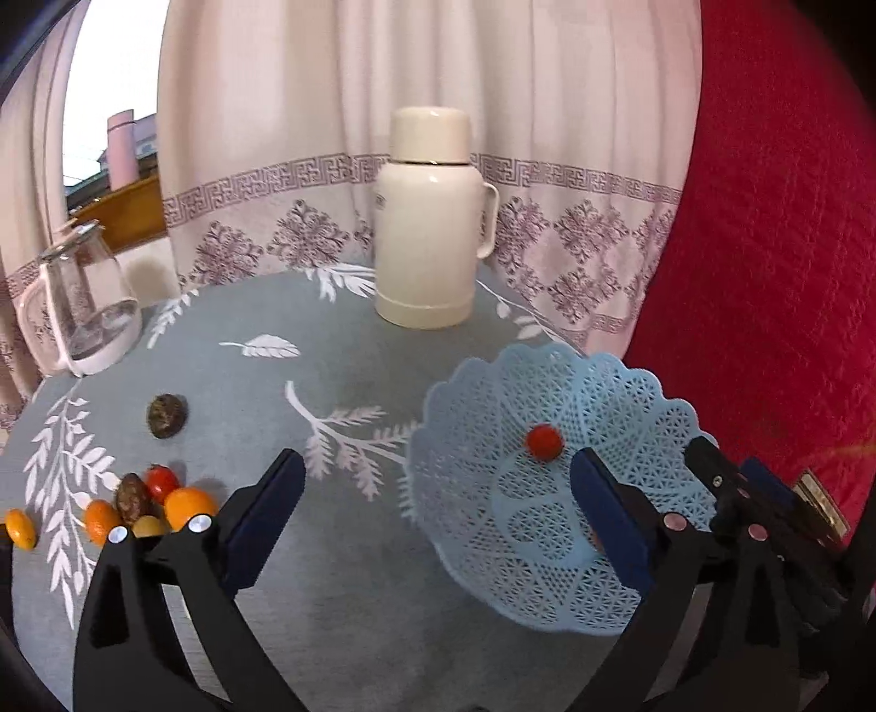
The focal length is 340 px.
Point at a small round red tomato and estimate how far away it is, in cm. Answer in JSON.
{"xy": [543, 441], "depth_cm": 23.3}
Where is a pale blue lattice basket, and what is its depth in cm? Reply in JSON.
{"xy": [547, 526], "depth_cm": 19.2}
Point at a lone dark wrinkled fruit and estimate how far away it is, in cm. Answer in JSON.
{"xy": [166, 415], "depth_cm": 22.5}
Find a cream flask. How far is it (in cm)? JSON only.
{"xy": [431, 219], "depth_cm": 32.2}
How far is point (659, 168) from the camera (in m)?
0.653
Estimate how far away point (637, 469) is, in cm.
21.7
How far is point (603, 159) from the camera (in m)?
0.572
